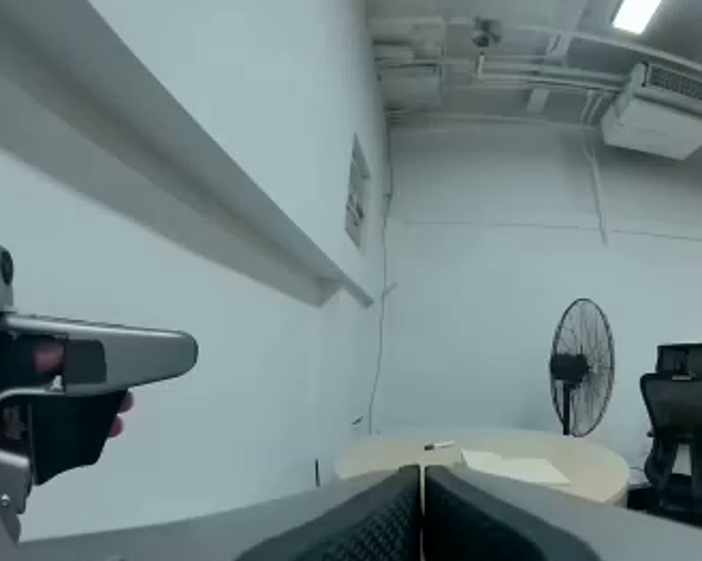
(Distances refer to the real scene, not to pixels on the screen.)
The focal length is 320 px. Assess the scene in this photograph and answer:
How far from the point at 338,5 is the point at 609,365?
2362 mm

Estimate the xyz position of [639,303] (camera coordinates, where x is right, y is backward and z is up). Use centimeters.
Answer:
(229.2, -193.2, -17.1)

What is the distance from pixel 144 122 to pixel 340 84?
3.588 ft

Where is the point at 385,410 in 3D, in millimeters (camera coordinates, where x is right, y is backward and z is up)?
(229, -2265, -963)

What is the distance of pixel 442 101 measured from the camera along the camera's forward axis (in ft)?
8.367

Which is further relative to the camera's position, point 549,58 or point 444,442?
point 549,58

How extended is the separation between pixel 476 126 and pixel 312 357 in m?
2.413

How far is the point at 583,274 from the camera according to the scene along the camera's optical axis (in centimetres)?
211.3

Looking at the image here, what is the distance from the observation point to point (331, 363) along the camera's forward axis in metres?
1.640

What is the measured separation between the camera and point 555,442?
1059 mm

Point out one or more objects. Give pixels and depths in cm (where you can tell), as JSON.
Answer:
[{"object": "notebook", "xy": [521, 468]}, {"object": "table", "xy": [577, 474], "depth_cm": 70.8}]

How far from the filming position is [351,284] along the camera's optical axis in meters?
1.802

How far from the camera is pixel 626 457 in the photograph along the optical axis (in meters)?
1.695

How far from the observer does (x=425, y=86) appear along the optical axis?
2273 mm

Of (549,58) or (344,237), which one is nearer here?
(344,237)

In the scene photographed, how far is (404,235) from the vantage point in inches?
99.76

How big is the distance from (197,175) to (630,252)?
2961 millimetres

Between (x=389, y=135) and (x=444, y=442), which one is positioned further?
(x=389, y=135)
